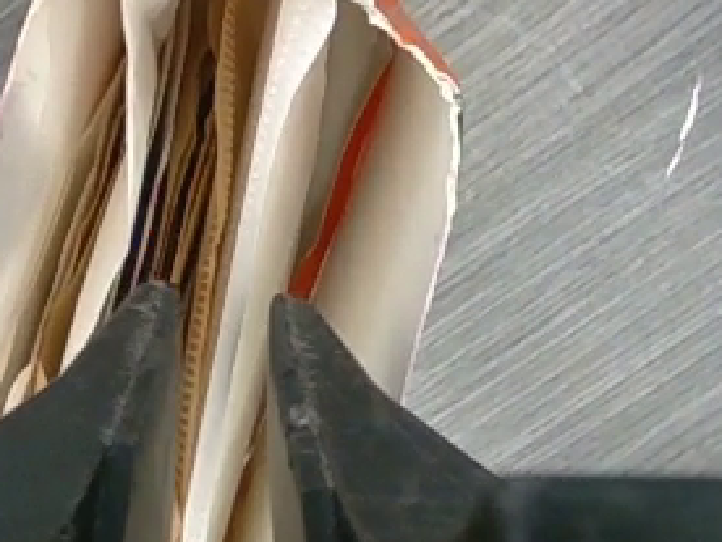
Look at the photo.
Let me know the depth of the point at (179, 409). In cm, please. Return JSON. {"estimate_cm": 14.2}
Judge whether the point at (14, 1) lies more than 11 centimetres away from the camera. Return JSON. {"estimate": true}
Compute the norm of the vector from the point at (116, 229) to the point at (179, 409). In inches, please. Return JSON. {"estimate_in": 1.1}
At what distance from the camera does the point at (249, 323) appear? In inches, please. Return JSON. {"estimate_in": 6.1}
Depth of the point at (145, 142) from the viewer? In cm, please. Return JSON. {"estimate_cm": 14.9}
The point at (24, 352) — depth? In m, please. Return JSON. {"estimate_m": 0.154}
